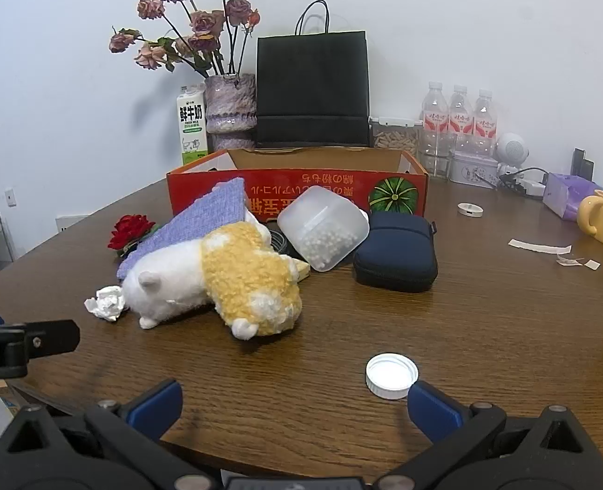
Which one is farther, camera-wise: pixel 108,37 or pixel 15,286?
Pixel 108,37

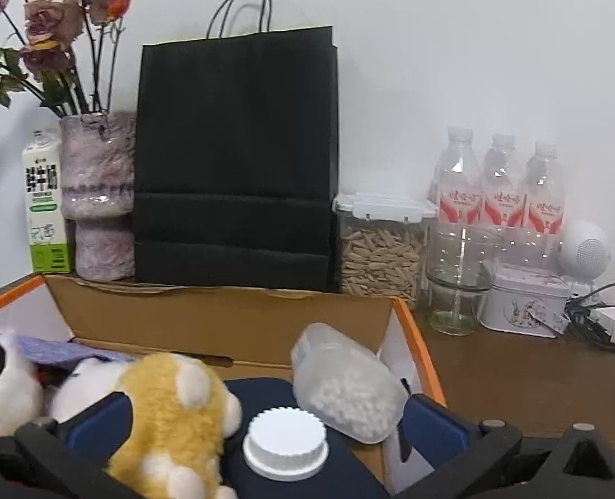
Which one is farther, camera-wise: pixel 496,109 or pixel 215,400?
Pixel 496,109

